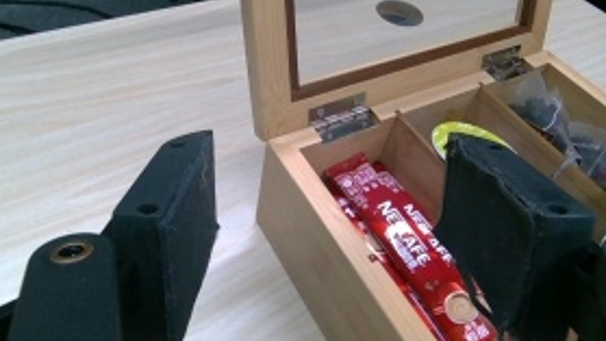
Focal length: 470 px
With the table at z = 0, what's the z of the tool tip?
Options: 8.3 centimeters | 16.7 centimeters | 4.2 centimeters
16.7 centimeters
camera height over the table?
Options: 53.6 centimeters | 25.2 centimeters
25.2 centimeters
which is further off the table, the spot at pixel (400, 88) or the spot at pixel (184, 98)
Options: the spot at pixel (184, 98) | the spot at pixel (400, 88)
the spot at pixel (400, 88)
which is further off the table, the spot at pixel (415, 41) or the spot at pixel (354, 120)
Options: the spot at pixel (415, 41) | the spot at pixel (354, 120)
the spot at pixel (415, 41)
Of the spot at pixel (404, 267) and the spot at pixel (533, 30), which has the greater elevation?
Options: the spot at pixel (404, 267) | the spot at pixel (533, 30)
the spot at pixel (533, 30)
